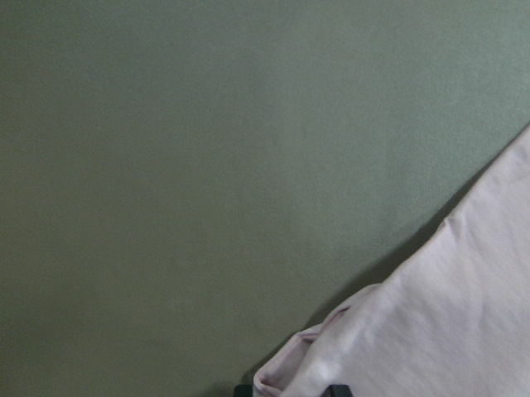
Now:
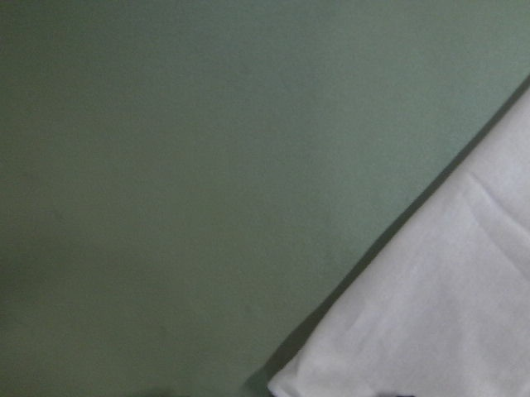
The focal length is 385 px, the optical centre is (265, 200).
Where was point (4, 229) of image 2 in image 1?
out of view
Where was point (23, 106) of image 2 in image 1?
out of view
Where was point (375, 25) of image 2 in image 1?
out of view
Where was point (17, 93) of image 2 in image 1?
out of view
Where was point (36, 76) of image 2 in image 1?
out of view
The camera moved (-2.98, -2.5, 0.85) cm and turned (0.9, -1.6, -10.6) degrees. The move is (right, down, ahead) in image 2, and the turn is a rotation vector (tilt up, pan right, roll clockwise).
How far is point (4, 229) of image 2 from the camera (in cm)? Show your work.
In image 1: out of view, so can't triangulate
Depth ~ 15.5 cm
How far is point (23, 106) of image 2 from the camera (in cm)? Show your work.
In image 1: out of view, so can't triangulate
Depth ~ 16.0 cm
